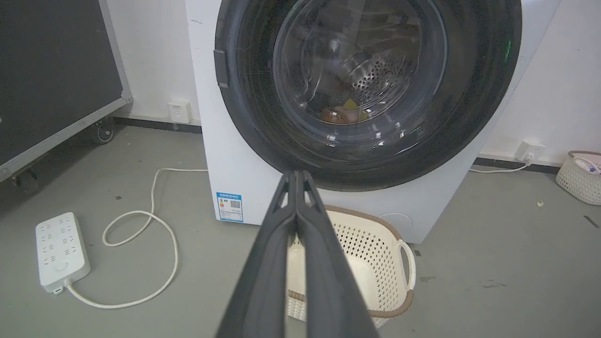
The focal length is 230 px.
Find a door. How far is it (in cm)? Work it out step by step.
Position in the image: (474, 94)
Endpoints: (222, 95), (503, 95)
Apparent size = 503 - 222 = 281 px
Real size ~ 49.1 cm
Depth = focal length * real size / apparent size = 230 * 49.1 / 281 = 40.2 cm
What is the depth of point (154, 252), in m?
0.617
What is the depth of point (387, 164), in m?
0.474
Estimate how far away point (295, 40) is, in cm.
42.0
